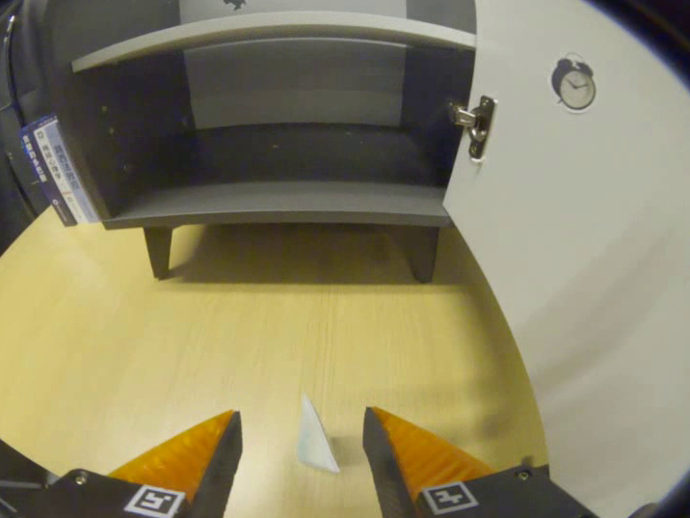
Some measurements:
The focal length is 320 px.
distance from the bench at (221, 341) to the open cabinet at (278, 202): 16.4 cm.
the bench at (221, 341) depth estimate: 28.1 cm.
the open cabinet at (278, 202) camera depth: 27.6 cm.
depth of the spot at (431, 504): 5.7 cm.
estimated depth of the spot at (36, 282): 31.2 cm.
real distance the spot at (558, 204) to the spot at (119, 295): 42.9 cm.
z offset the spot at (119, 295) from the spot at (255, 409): 7.6 cm.
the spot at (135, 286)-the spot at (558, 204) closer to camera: The spot at (558, 204).
